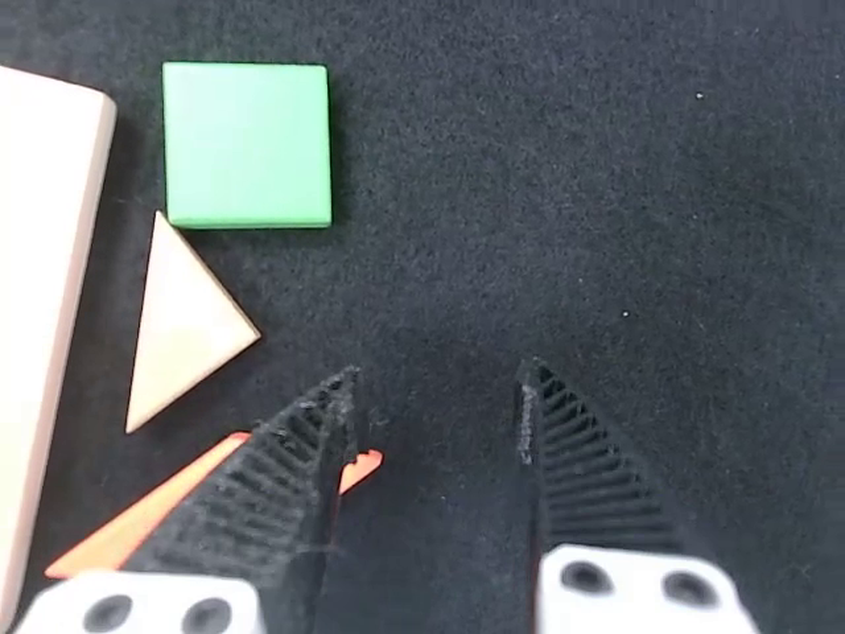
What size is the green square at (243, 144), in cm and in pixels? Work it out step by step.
Physical size: about 3.6 cm
Endpoints: (165, 146), (329, 143)
Size in the image = sqrt((329 - 165)^2 + (146 - 143)^2) = 164 px
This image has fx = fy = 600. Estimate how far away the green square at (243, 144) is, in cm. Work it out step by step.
Depth = focal length * physical size / size in the image = 600 * 3.6 / 164 = 13.2 cm
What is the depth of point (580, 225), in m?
0.16
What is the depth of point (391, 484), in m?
0.15
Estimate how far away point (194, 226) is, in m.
0.14
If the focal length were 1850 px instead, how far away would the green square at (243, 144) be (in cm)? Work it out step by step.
Depth = focal length * physical size / size in the image = 1850 * 3.6 / 164 = 40.6 cm
